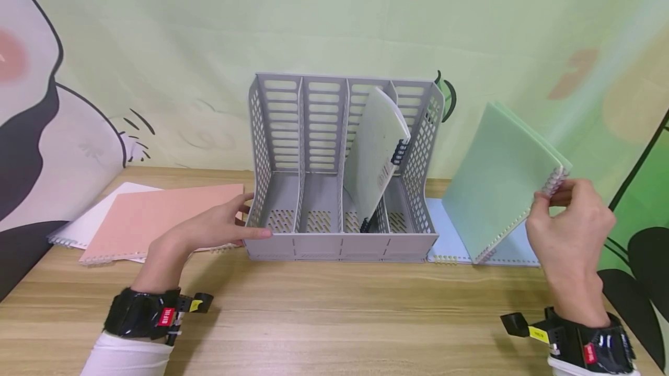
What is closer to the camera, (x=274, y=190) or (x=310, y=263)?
(x=310, y=263)

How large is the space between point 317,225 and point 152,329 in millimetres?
317

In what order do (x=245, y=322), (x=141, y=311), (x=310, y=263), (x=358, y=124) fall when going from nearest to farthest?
1. (x=141, y=311)
2. (x=245, y=322)
3. (x=310, y=263)
4. (x=358, y=124)

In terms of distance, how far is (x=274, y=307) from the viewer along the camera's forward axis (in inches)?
17.18

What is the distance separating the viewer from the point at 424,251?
49.4 cm

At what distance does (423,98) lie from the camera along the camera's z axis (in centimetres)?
52.6

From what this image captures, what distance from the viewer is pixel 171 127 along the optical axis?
0.56 m

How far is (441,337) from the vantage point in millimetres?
420

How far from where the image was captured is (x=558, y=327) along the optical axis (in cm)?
31.2

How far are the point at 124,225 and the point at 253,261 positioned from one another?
26.8 cm

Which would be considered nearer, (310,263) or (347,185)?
(310,263)

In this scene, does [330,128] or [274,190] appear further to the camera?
[274,190]

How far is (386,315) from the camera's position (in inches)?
17.23

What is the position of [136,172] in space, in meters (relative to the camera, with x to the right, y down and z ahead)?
(-0.488, -0.041, 0.652)

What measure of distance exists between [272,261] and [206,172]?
32.8cm

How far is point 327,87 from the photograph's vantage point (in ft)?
1.66

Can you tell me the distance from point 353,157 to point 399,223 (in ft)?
0.62

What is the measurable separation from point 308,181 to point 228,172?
205mm

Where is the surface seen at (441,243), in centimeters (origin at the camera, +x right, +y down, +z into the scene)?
(20.6, 12.3, 54.3)

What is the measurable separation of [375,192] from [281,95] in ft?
0.88

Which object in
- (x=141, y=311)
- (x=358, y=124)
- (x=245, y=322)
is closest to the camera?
(x=141, y=311)

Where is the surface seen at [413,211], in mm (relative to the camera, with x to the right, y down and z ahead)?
(160, 58, 583)

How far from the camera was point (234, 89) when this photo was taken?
0.51 meters
